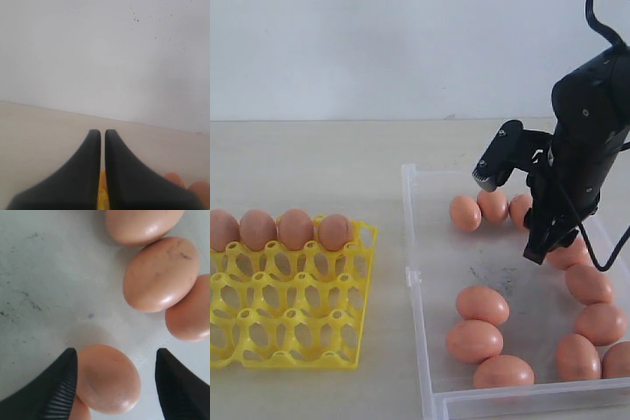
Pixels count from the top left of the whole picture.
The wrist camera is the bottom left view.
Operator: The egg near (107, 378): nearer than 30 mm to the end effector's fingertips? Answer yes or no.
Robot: yes
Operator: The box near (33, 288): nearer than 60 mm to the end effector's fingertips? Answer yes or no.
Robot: no
